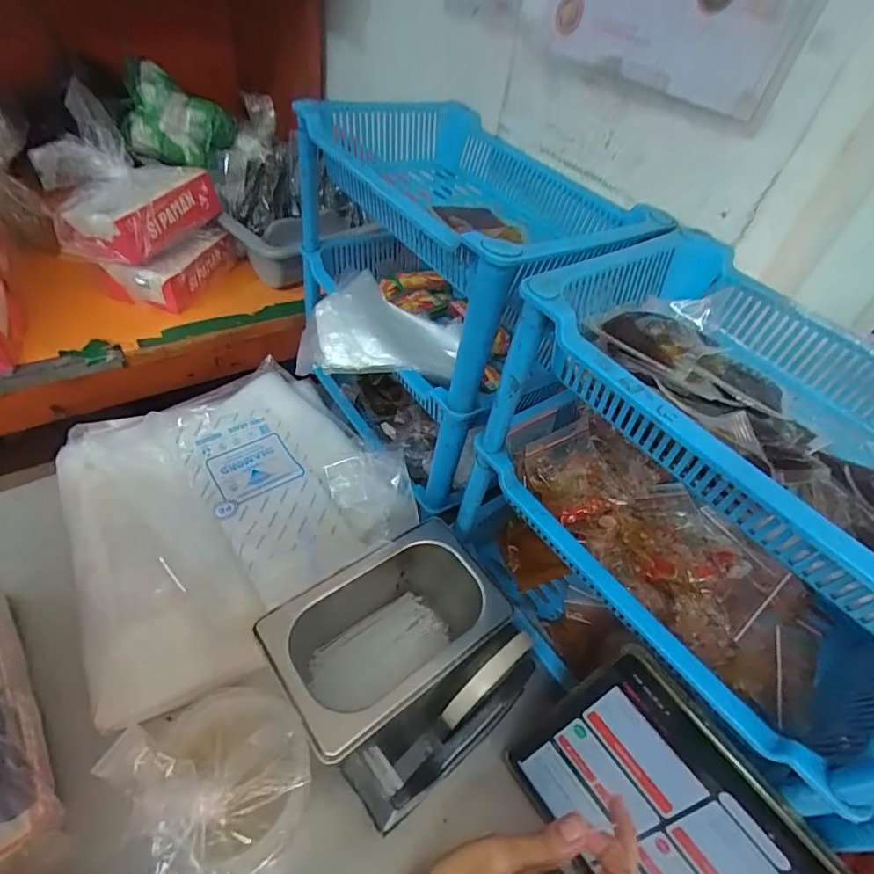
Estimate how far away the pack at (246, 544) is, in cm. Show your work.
Opposite edges: (75, 583), (405, 468)
Real span ≈ 34.7 cm
Span in pixels = √((405 − 75)² + (583 − 468)²) = 349 px
Focal length ≈ 490 px
Distance = focal length × real span / span in pixels = 490 × 34.7 / 349 = 48.7 cm
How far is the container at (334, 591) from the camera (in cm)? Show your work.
Opposite edges: (289, 701), (469, 556)
Real span ≈ 19.1 cm
Span in pixels = √((469 − 289)² + (701 − 556)²) = 231 px
Distance = focal length × real span / span in pixels = 490 × 19.1 / 231 = 40.5 cm
